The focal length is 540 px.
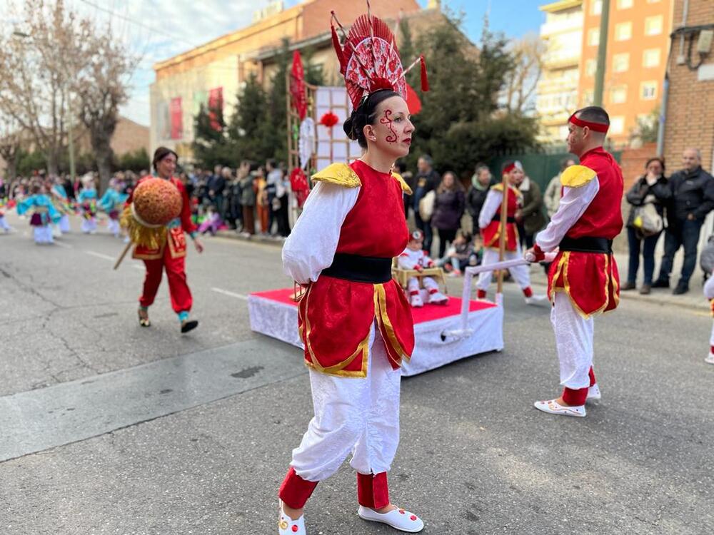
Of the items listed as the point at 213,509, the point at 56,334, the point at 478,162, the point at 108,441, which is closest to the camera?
the point at 213,509

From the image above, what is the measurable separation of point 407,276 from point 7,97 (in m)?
32.1

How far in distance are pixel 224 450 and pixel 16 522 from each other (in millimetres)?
1055

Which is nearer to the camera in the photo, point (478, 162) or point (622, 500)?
point (622, 500)

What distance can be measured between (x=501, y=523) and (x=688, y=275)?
6.81m

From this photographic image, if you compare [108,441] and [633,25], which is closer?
[108,441]

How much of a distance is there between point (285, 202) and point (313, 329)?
1252 centimetres

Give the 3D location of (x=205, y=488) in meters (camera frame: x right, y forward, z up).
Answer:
(-0.78, 2.78, -1.14)

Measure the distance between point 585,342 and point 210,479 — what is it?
2518 mm

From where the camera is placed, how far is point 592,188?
11.3 feet

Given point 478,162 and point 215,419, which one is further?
point 478,162

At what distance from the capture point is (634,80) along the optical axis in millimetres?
52656

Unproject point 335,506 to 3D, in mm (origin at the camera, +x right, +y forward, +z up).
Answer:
(-107, 2652, -1171)

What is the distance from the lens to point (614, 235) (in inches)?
143

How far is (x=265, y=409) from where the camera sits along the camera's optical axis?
3.75 meters

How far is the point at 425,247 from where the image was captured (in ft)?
36.0

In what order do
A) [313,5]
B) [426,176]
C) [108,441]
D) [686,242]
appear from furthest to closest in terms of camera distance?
1. [313,5]
2. [426,176]
3. [686,242]
4. [108,441]

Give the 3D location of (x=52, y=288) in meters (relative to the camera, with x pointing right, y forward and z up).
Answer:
(-4.41, 7.84, -0.31)

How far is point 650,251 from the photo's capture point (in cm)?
820

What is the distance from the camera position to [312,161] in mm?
6730

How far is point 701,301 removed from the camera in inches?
290

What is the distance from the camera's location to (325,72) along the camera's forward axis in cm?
2064

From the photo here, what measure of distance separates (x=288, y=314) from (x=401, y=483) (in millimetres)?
2530
